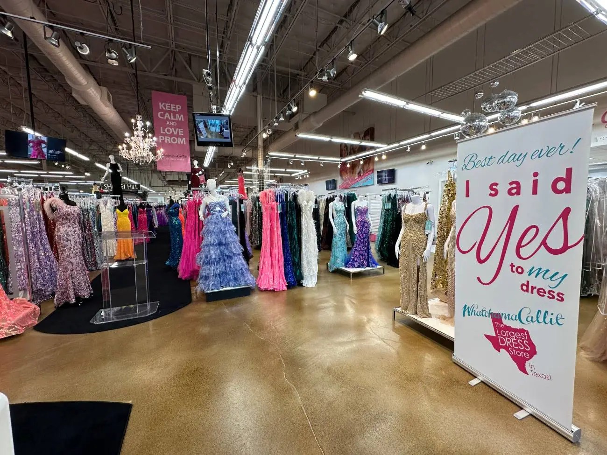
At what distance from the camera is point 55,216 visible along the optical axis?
386 centimetres

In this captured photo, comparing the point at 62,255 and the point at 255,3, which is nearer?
the point at 62,255

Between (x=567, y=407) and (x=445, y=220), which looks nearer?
(x=567, y=407)

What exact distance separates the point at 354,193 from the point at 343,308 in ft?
14.3

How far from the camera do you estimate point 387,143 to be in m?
9.79

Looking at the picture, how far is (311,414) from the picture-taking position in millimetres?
1901

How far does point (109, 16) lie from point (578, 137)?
8706 mm

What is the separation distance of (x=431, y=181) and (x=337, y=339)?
25.0 feet

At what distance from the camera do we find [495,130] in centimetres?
196

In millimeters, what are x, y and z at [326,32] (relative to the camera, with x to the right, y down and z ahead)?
(619, -5226, 6656)

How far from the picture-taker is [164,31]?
21.4 ft

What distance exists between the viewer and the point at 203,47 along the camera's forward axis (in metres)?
7.13

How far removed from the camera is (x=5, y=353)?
2.78m

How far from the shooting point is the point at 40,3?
5.40m

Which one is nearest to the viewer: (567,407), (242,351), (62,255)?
(567,407)

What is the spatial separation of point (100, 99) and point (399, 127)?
9708 mm

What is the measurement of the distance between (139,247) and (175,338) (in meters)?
1.63

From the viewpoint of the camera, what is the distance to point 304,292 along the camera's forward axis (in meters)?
4.61

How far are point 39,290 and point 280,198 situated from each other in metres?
4.40

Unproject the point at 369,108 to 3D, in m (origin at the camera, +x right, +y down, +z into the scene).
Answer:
(2.79, -5.04, 10.56)

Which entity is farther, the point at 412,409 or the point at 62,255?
the point at 62,255

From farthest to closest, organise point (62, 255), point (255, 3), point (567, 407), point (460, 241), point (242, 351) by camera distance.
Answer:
point (255, 3), point (62, 255), point (242, 351), point (460, 241), point (567, 407)

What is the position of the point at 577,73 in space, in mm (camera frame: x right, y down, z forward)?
(5828, -3274, 5281)
